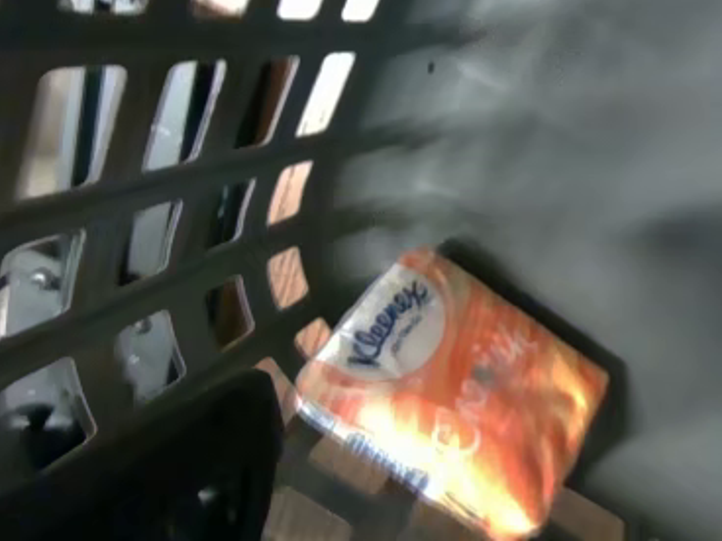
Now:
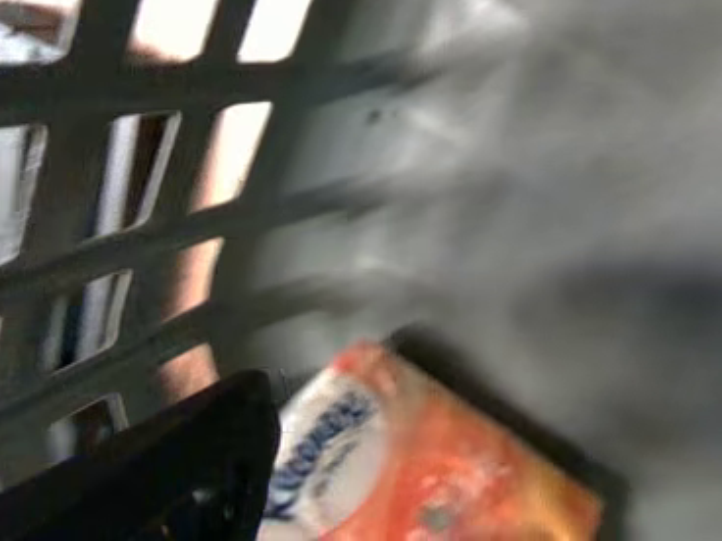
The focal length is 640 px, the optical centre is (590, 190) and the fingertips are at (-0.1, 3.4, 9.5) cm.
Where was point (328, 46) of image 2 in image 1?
[401, 9]
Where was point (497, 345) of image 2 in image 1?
[524, 256]
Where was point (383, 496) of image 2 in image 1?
[443, 355]
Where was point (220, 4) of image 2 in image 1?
out of view
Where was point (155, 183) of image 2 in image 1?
[278, 112]
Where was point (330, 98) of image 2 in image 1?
[400, 52]
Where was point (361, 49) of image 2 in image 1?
[426, 13]
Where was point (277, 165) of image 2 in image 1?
[358, 104]
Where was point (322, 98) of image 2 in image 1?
[394, 51]
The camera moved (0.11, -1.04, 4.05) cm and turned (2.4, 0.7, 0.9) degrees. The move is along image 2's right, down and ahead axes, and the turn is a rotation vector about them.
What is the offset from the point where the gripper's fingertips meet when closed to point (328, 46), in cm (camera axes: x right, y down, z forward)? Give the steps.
In image 1: (401, 9)
Lens distortion: small
With the camera's turn undone = (401, 9) rotated by (-2.4, -0.7, -0.9) degrees = (392, 40)
Shift in x = 392 - 328 = 64 px
Pixels from centre = 392 - 590 = -198 px
Depth = (focal length · move right - pixels from centre · move ahead) / shift = (640 · 0.11 - (-198) · 4.05) / 64 = (70.4 - (-801.9)) / 64 = 872.3 / 64 = 13.6 cm
Right of the camera = (x - centre x) · depth / focal length = (328 - 590) · 13.6 / 640 = -5.6 cm
Down from the camera = (y - centre y) · depth / focal length = (46 - 190) · 13.6 / 640 = -3.1 cm
From the fingertips = (right, down, depth) - fingertips = (-5.6, -3.1, 13.6) - (-0.1, 3.4, 9.5) = (-5.5, -6.5, 4.1) cm
Is that point where the fingertips would close? no
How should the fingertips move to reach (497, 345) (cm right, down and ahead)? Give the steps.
In image 1: (524, 256)
Lens distortion: small
With the camera's turn undone = (524, 256) rotated by (-2.4, -0.7, -0.9) degrees = (517, 284)
Shift in y = 284 - 345 = -61 px
Pixels from centre = 284 - 190 = 94 px
Depth = (focal length · move down - pixels from centre · move ahead) / shift = (640 · (-1.04) - 94 · 4.05) / (-61) = (-665.6 - 380.7) / (-61) = -1046.3 / (-61) = 17.2 cm
Right of the camera = (x - centre x) · depth / focal length = (497 - 590) · 17.2 / 640 = -2.5 cm
Down from the camera = (y - centre y) · depth / focal length = (345 - 190) · 17.2 / 640 = 4.2 cm
From the fingertips = (right, down, depth) - fingertips = (-2.5, 4.2, 17.2) - (-0.1, 3.4, 9.5) = (-2.4, 0.8, 7.7) cm
Is that point where the fingertips would close? no
